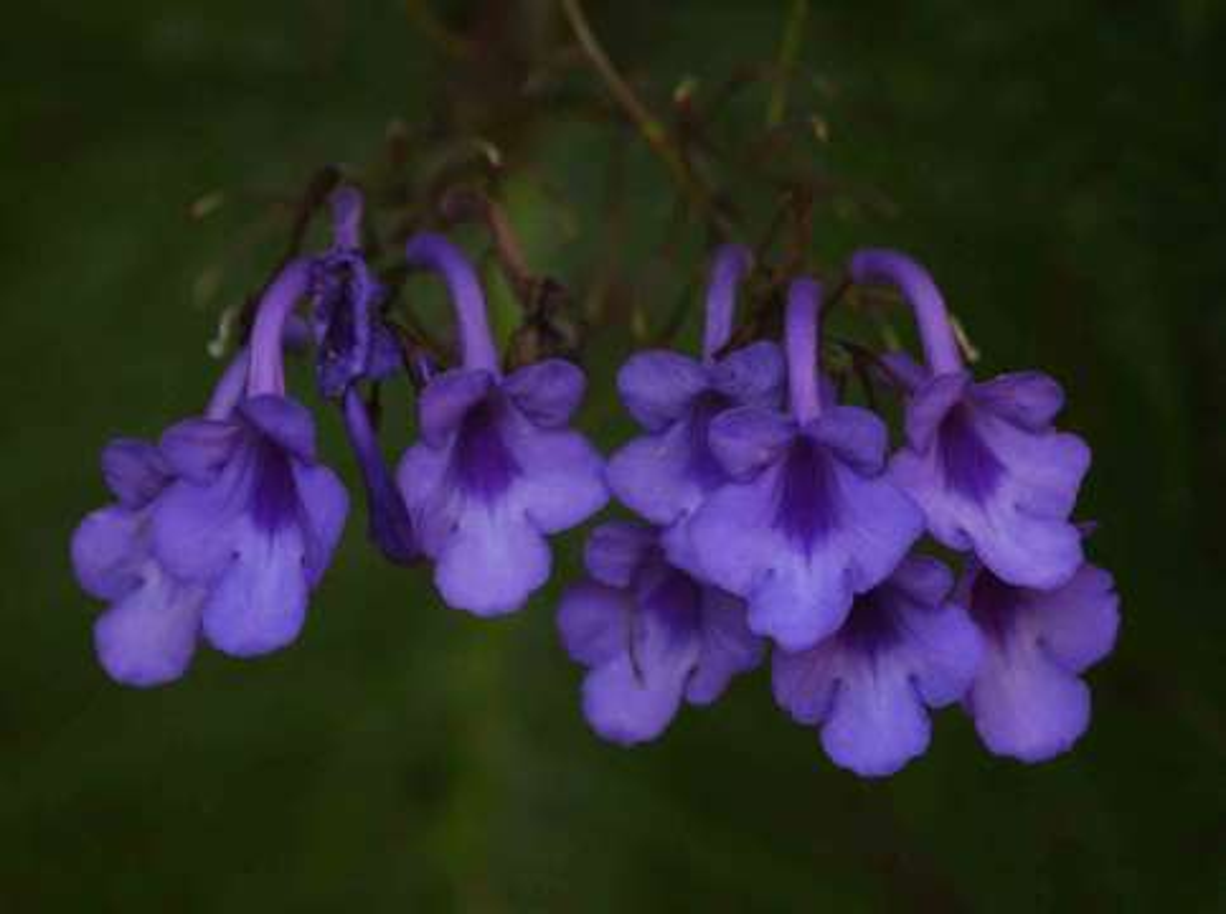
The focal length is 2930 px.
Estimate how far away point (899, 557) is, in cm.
27.1
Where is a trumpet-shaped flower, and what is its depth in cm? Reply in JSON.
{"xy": [493, 458], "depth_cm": 29.0}
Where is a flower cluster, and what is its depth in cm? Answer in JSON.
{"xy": [696, 486], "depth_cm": 28.5}
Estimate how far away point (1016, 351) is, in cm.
37.5
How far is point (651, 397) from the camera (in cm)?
28.5
